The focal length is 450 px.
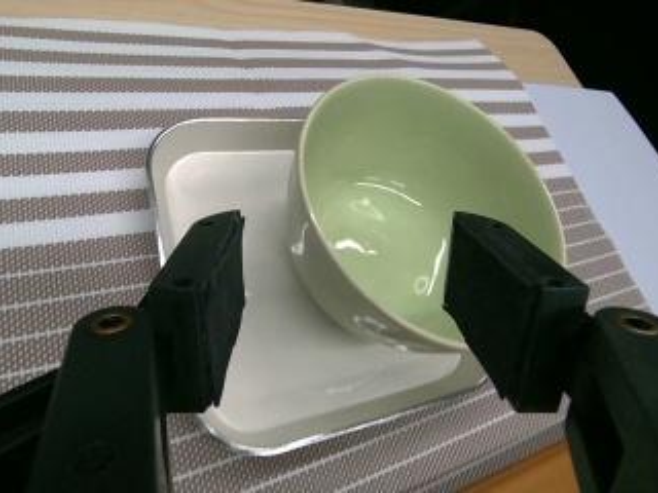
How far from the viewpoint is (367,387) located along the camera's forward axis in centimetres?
19.9

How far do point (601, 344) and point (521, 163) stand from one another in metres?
0.152

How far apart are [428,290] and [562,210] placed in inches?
5.65

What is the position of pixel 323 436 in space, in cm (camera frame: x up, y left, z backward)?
(-7.3, 0.2, -17.1)

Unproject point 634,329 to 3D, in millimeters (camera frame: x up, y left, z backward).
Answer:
(-13, -48, -71)

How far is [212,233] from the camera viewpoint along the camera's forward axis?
0.095 m

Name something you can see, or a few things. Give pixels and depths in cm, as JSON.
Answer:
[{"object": "white square dish", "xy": [221, 194], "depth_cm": 21.3}, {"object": "pale green bowl", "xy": [420, 210], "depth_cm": 23.5}, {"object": "striped placemat", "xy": [5, 124], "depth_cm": 19.0}]

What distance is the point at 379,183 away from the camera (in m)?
0.228

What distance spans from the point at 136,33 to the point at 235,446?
229 mm

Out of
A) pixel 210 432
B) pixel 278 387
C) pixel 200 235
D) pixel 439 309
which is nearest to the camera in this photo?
pixel 200 235

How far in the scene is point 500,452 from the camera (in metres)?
0.213

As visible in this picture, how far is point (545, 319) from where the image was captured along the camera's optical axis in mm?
77

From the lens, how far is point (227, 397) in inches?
6.92

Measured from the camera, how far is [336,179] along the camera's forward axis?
0.713 feet

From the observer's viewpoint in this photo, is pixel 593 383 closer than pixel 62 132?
Yes

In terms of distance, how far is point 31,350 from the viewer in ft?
0.513

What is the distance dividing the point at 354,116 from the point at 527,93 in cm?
22.5

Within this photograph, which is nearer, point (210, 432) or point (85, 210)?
point (210, 432)
